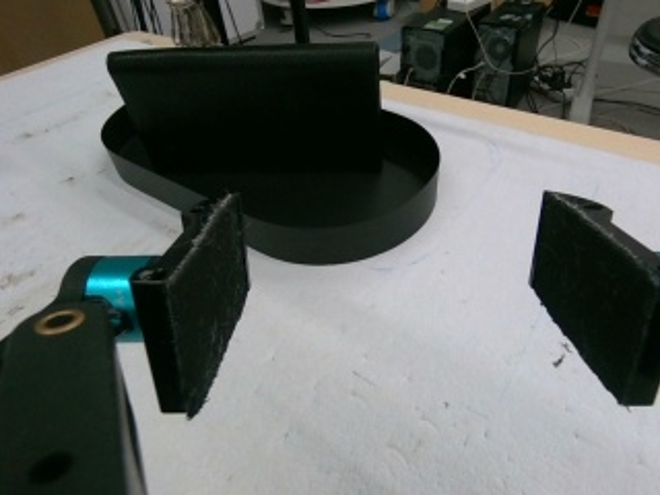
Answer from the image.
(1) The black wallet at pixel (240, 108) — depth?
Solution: roughly 31.7 cm
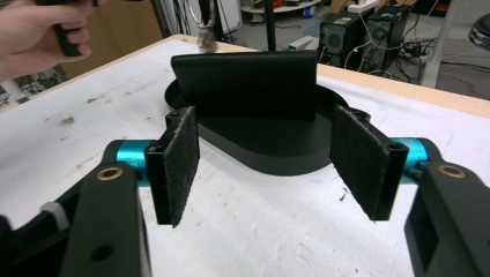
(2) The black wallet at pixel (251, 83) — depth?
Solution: roughly 32.2 cm
